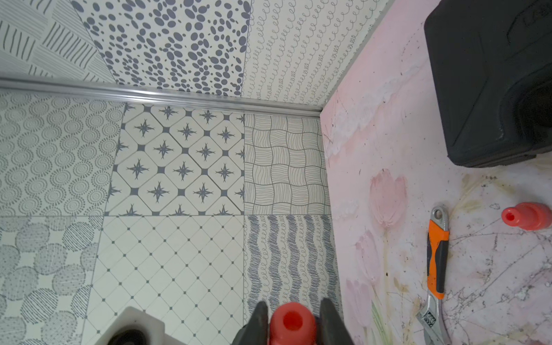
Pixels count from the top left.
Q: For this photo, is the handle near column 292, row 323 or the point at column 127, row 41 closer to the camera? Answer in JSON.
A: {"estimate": "handle near column 292, row 323"}
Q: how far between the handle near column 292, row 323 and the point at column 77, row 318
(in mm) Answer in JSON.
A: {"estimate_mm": 654}
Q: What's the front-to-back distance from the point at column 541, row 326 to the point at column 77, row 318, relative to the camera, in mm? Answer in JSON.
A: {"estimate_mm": 307}
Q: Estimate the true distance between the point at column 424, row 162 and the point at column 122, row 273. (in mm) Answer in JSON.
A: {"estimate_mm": 670}
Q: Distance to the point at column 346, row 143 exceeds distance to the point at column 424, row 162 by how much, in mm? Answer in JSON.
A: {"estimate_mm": 243}
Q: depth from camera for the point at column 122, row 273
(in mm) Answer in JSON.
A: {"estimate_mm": 560}
